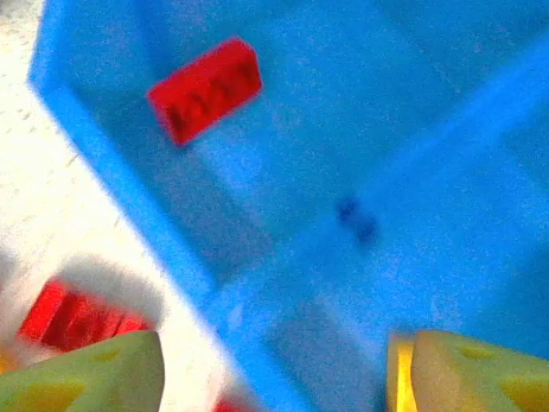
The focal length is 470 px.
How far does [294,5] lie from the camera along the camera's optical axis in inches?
12.31

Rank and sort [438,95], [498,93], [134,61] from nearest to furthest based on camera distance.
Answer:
1. [498,93]
2. [134,61]
3. [438,95]

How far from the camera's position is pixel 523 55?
19.8cm

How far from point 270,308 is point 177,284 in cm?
5.6

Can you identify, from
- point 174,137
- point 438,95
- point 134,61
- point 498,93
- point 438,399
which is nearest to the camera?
point 438,399

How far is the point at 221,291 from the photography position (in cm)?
21.1

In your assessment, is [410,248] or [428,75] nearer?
[410,248]

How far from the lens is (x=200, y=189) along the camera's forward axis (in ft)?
0.914

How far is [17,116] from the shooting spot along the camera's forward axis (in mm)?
277

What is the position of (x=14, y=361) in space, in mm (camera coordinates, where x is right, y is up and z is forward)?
(-135, -81, 246)

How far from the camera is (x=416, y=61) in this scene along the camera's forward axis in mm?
315

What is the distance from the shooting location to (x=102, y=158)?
221 millimetres

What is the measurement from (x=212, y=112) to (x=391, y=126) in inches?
4.61

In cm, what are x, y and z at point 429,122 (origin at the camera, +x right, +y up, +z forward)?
(10.4, 5.5, 30.5)

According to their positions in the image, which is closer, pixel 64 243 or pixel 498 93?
pixel 498 93

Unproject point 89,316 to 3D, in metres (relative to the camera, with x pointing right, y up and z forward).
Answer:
(-0.093, -0.056, 0.238)

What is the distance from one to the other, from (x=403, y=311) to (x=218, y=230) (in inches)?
4.67

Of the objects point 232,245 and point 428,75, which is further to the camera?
point 428,75

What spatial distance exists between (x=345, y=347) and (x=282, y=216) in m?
0.083

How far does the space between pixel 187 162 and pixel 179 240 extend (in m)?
0.078

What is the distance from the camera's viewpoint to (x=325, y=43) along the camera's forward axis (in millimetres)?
311

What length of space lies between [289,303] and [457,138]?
0.304 feet

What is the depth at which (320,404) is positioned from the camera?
0.258 meters
